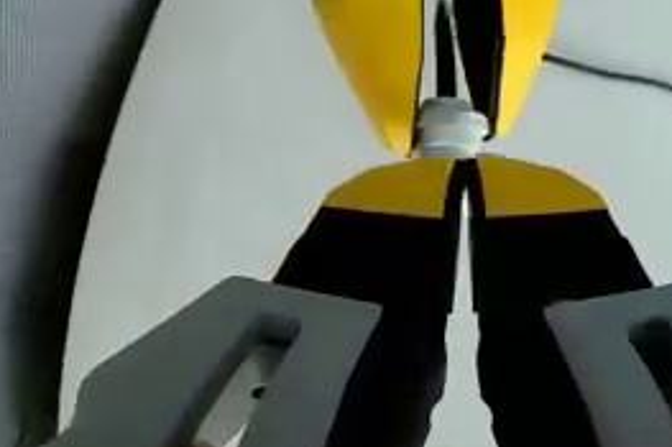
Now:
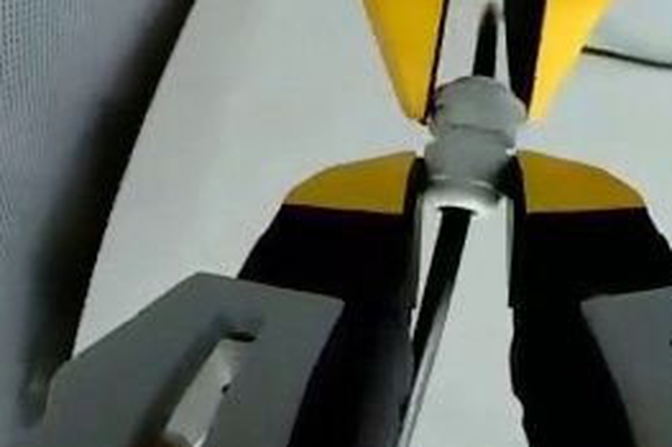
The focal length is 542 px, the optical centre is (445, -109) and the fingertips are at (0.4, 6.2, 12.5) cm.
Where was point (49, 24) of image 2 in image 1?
[6, 60]
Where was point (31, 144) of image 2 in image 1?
out of view
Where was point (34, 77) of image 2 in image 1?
out of view
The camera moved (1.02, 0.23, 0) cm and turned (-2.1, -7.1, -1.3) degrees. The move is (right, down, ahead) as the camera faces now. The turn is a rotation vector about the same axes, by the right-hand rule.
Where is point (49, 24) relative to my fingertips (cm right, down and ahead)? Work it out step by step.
In image 1: (6, 60)
Lens distortion: too large to triangulate
Depth ≈ 20.2 cm
Right of the camera ≈ -18.9 cm
Down from the camera ≈ 6.3 cm
Offset = (right, down, depth) - fingertips = (-18.9, 6.3, 20.2) - (0.4, 6.2, 12.5) = (-19.3, 0.1, 7.7) cm
Between the fingers? no
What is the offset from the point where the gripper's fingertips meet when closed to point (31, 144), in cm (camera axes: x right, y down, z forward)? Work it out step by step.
In image 1: out of view, so can't triangulate
Depth ≈ 18.1 cm
Right of the camera ≈ -19.8 cm
Down from the camera ≈ 12.1 cm
Offset = (right, down, depth) - fingertips = (-19.8, 12.1, 18.1) - (0.4, 6.2, 12.5) = (-20.2, 5.9, 5.6) cm
Between the fingers? no
